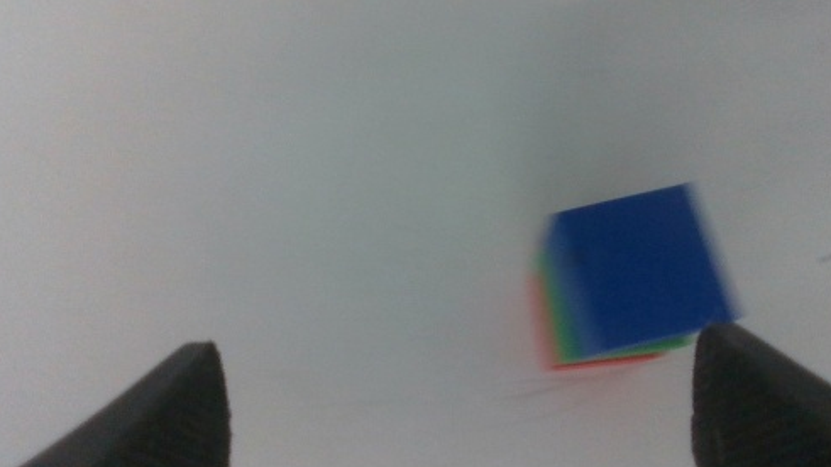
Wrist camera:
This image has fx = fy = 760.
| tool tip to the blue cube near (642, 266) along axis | 5.6 in. |
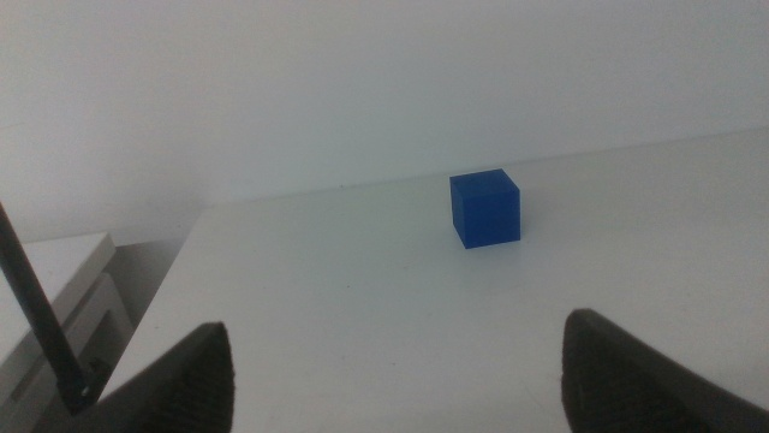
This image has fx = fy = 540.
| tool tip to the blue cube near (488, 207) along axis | 13.4 in. |
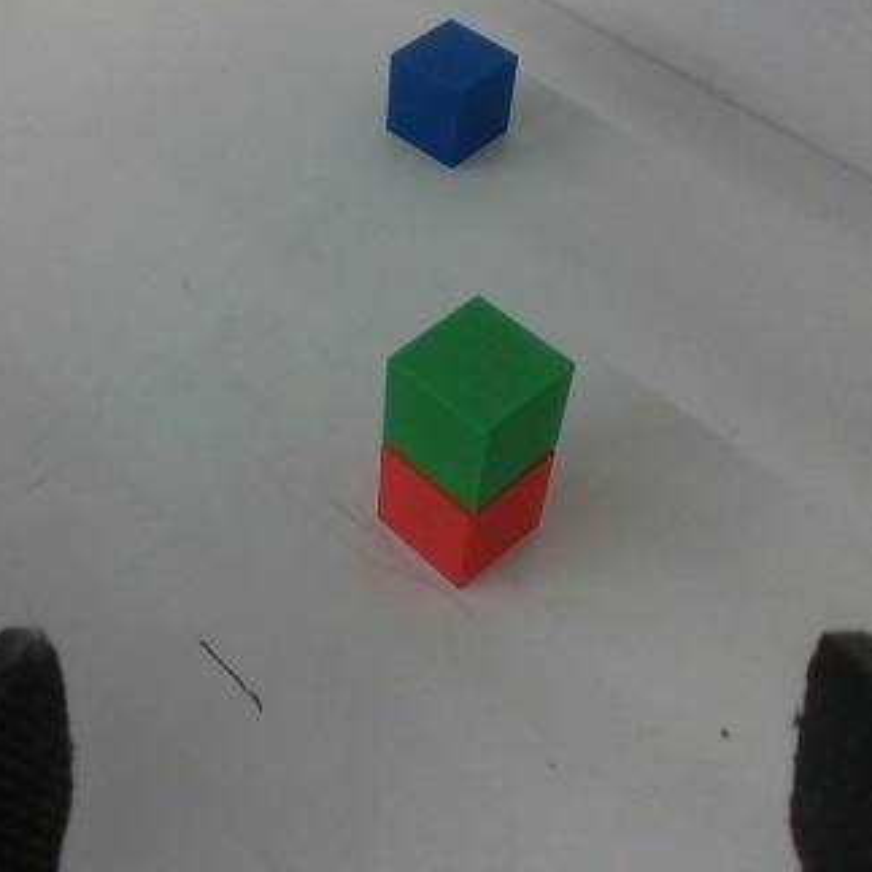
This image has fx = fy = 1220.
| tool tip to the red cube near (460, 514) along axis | 12.9 in. |
